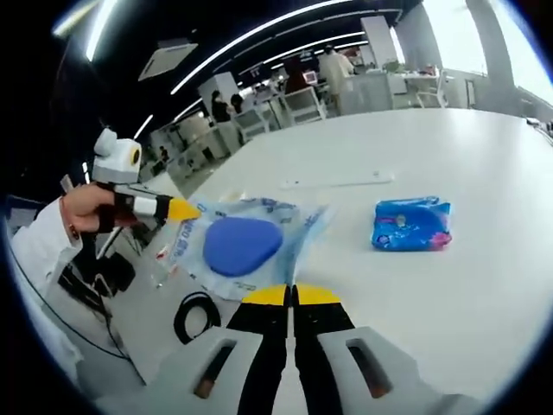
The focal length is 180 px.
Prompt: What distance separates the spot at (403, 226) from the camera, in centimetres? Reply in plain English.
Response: The distance between the lens and the spot at (403, 226) is 23.9 cm.

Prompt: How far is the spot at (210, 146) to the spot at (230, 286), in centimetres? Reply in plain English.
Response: The straight-line distance between the spot at (210, 146) and the spot at (230, 286) is 456.3 cm.

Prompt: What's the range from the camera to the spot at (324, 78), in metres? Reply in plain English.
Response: The estimated depth of the spot at (324, 78) from the camera is 2.206 m.

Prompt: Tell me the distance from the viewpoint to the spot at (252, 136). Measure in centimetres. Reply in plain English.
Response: The spot at (252, 136) appears at a camera distance of 280.8 cm.

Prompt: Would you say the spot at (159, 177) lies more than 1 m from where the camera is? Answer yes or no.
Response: yes

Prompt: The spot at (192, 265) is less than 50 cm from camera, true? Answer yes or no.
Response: yes

